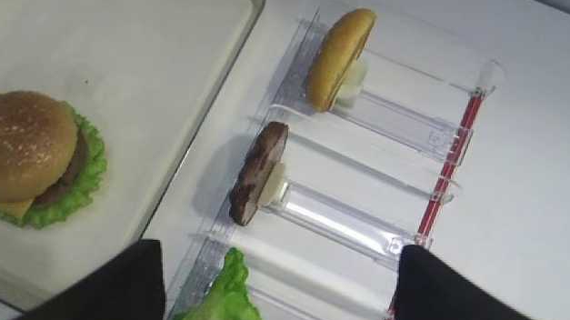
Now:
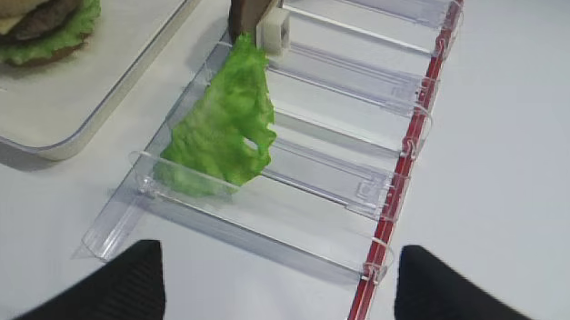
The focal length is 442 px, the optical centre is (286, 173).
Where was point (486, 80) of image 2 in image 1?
[479, 229]
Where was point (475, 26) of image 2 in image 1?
[481, 156]
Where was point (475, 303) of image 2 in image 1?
on the gripper
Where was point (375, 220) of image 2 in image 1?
out of view
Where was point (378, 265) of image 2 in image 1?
out of view
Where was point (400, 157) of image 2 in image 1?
out of view
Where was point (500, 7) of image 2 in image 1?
[512, 129]
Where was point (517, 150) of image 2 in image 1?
hidden
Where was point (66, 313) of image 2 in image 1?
on the gripper
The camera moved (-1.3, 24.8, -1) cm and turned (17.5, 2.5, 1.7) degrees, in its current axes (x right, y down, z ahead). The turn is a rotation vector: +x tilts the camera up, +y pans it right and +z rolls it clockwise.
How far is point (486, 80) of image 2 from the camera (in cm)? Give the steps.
Match in image 1: (479, 229)
Lens distortion: small
Without the rotation = (479, 229) rotated by (-17.5, -2.5, -1.7) degrees = (476, 368)
Disparity in y = 368 − 80 = 288 px
Pixels from centre = 368 − 173 = 195 px
Depth = (focal length × move down − pixels from centre × move ahead) ÷ disparity = (442 × 24.8 − 195 × (-1)) ÷ 288 = (10961.6 − (-195)) ÷ 288 = 11156.6 ÷ 288 = 38.7 cm
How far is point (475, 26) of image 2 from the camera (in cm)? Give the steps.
Match in image 1: (481, 156)
Lens distortion: small
Without the rotation = (481, 156) rotated by (-17.5, -2.5, -1.7) degrees = (466, 287)
Disparity in y = 287 − 26 = 261 px
Pixels from centre = 287 − 173 = 114 px
Depth = (focal length × move down − pixels from centre × move ahead) ÷ disparity = (442 × 24.8 − 114 × (-1)) ÷ 261 = (10961.6 − (-114)) ÷ 261 = 11075.6 ÷ 261 = 42.4 cm
